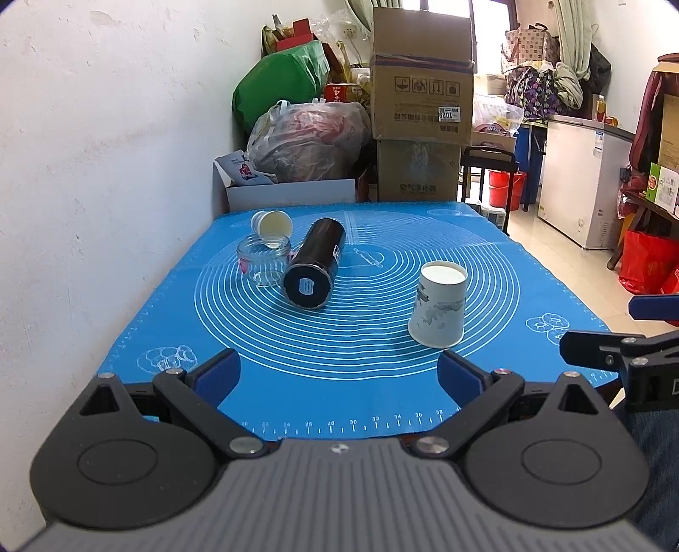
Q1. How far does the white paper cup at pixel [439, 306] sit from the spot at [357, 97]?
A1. 110.9 cm

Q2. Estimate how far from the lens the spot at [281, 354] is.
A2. 34.2 cm

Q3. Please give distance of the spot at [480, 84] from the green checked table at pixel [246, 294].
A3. I don't see a green checked table.

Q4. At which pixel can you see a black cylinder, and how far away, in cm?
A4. [316, 268], 38.7 cm

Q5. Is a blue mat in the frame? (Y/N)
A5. Y

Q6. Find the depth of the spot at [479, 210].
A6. 96.2 cm

